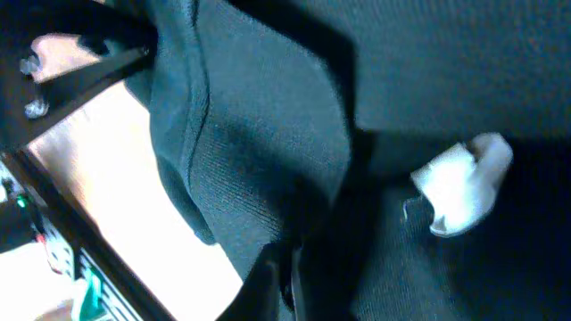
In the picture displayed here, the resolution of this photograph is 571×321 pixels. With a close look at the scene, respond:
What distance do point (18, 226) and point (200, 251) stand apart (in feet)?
0.956

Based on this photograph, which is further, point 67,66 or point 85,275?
point 85,275

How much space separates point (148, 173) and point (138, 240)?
0.266 ft

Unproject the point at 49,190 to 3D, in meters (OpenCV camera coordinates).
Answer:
(-0.299, 0.040, 0.368)

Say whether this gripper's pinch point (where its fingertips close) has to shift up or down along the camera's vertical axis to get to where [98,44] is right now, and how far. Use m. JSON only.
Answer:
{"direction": "up", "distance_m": 0.097}

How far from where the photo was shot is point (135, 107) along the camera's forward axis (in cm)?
22.5

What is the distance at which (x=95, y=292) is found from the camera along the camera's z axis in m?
0.333

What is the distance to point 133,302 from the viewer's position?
0.953 feet

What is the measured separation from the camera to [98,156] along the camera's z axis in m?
0.280

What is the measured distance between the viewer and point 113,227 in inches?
11.85

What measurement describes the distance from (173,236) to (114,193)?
89 mm

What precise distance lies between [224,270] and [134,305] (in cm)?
14.5

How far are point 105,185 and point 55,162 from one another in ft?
0.381

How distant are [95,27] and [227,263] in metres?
0.166

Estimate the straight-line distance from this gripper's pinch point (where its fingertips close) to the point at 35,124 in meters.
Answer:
0.112

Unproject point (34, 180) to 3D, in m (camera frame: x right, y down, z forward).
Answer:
(-0.322, 0.028, 0.372)

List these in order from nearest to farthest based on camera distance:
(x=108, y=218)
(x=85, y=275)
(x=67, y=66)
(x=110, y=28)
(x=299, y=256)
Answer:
(x=299, y=256) → (x=110, y=28) → (x=67, y=66) → (x=108, y=218) → (x=85, y=275)

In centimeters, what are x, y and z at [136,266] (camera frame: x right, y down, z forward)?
(-15.0, 10.9, 29.4)

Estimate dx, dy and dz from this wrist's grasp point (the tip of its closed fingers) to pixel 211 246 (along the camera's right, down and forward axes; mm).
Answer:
(-53, 30, 121)

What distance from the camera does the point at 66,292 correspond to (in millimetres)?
360

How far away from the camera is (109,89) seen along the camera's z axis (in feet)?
0.786

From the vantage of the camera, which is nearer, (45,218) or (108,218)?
(108,218)

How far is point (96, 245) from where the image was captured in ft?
1.086

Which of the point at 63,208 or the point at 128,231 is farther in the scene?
the point at 63,208

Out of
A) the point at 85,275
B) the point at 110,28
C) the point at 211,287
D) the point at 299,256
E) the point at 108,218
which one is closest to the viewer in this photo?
the point at 299,256

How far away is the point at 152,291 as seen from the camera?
11.35 inches
